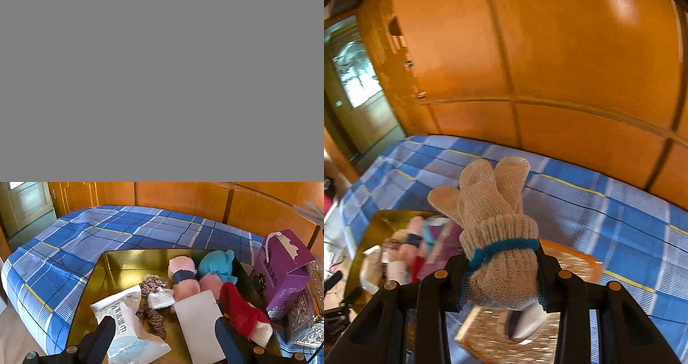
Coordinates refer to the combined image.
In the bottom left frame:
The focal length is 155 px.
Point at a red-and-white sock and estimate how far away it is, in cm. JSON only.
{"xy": [242, 311], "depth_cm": 18.8}
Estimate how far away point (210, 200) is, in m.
0.50
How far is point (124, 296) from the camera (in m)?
0.22
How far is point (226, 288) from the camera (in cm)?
22.0
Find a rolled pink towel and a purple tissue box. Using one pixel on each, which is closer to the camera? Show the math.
Rolled pink towel: at (182, 276), depth: about 26.8 cm
Purple tissue box: at (284, 271), depth: about 16.6 cm
Depths: 16.6 < 26.8
Closer: purple tissue box
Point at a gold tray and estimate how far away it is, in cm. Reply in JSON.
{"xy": [121, 261], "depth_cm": 31.4}
